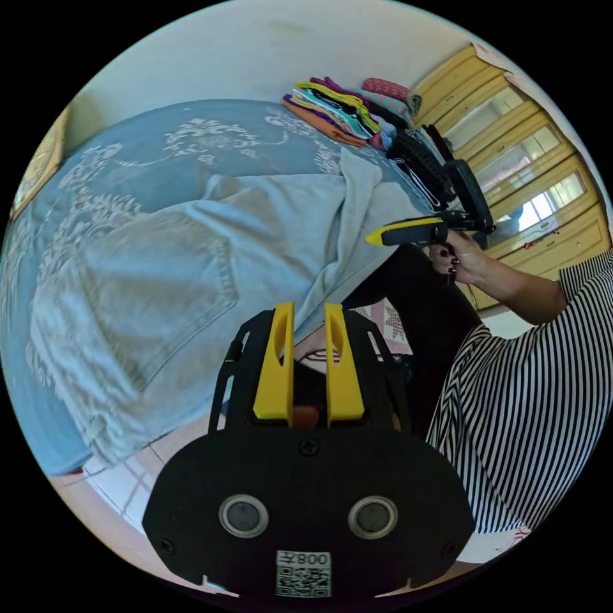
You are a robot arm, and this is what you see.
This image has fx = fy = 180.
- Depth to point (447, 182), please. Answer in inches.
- 27.2 inches.
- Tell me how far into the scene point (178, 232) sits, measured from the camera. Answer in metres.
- 0.237 metres.
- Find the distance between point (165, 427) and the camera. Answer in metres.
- 0.164 metres.
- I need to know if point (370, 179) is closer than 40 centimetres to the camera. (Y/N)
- N.
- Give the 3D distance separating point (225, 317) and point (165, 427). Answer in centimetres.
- 18.5 centimetres.
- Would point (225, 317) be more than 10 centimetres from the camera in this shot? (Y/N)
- Y.
